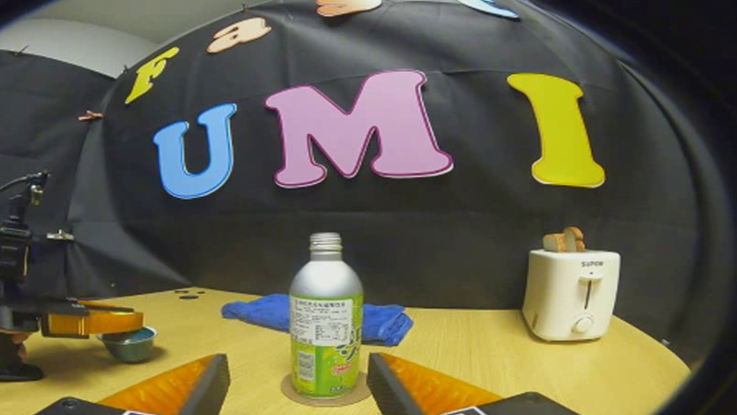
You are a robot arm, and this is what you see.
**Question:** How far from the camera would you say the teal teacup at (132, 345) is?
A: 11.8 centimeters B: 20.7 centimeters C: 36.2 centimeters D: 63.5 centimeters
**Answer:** B

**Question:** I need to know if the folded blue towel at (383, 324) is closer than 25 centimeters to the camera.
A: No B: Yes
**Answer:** A

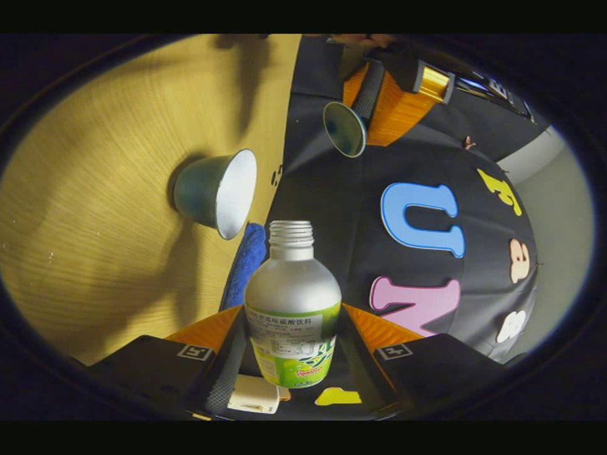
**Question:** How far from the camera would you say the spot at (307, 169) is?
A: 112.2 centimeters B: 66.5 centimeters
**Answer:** B

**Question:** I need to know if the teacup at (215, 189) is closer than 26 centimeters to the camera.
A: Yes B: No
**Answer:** A

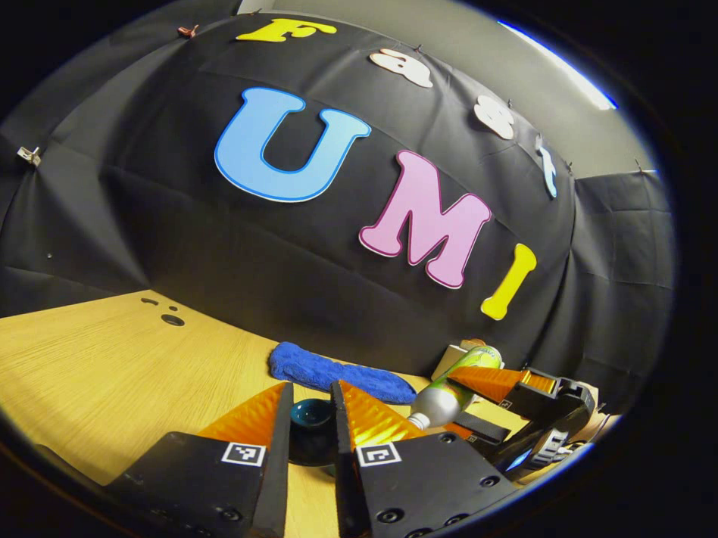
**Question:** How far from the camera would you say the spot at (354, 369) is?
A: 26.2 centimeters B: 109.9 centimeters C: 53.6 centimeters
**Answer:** C

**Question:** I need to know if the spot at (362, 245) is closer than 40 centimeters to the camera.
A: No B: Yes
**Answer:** A

